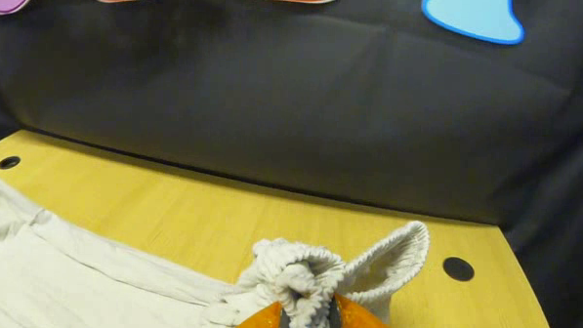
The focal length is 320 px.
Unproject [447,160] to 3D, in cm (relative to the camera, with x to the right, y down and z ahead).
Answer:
(30.7, -0.8, 56.3)

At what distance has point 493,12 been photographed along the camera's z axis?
1.217ft

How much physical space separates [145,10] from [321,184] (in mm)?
509

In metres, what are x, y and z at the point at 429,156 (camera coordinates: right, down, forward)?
(0.265, -0.017, 0.563)

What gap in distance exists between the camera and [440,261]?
1.819 ft

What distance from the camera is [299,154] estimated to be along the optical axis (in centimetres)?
59.5

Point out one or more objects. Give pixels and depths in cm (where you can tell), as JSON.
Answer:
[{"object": "gathered elastic waist", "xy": [304, 286], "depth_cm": 12.5}, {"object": "legs", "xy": [69, 298]}]

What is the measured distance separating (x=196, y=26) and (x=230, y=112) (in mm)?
187

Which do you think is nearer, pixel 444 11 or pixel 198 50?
pixel 444 11

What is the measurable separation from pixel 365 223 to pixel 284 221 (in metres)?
0.175

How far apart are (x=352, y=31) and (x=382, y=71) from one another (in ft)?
0.296

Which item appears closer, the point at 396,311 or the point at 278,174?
the point at 396,311

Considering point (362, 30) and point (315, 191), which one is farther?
point (315, 191)

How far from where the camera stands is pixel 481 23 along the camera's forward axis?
390 mm

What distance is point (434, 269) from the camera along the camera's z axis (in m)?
0.528

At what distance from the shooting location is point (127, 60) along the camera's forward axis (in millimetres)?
489

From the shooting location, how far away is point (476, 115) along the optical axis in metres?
0.499

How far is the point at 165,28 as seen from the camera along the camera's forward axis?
1.492ft
